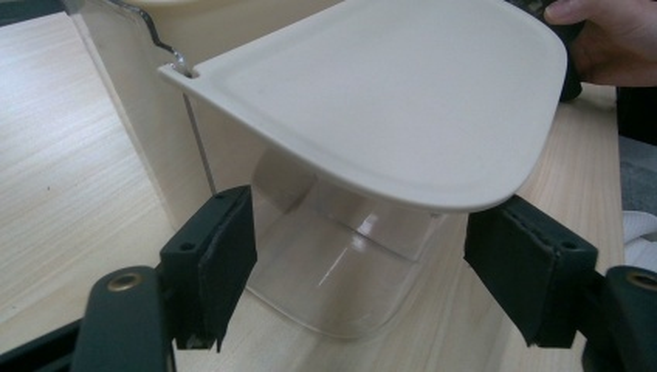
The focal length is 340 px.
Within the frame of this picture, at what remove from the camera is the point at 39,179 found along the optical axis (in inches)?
8.58

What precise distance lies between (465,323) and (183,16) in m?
0.179

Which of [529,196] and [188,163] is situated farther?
[529,196]

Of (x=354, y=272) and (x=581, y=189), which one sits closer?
(x=354, y=272)

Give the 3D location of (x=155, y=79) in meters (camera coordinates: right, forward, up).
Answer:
(-0.050, 0.097, 0.031)

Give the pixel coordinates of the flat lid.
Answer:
(403,86)

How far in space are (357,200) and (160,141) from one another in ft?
0.435

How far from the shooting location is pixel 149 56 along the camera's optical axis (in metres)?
0.090

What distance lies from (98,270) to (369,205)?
0.160 metres

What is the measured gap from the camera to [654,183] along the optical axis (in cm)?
122.2

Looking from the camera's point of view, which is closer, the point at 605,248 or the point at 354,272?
the point at 354,272

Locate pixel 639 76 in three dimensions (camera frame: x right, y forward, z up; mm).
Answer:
(266, 284, 92)

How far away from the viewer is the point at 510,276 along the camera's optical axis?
80 mm

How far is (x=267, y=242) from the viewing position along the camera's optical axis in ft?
0.645

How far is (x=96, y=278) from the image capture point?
0.173m

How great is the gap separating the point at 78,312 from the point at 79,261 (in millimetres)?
31

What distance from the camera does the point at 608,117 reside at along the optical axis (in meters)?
0.326

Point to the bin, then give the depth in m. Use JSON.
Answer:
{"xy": [157, 93], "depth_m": 0.103}

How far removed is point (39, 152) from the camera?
235 millimetres
